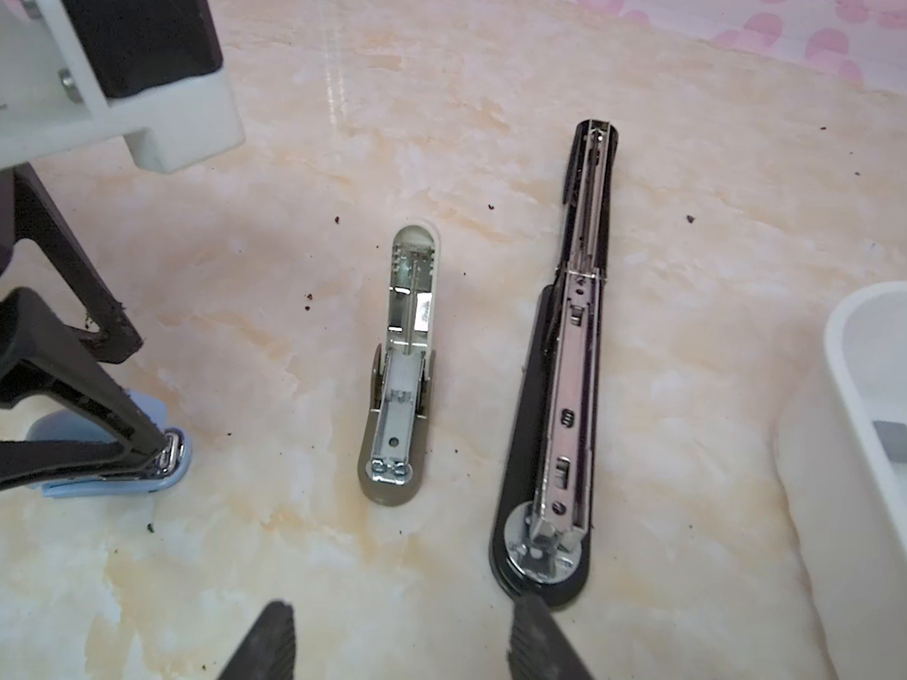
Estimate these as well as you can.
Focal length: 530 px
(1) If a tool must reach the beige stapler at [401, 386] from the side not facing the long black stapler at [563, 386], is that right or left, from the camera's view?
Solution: left
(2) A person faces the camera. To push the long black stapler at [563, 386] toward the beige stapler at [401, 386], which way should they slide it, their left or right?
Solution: right
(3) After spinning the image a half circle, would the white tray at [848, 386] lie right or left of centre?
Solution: left
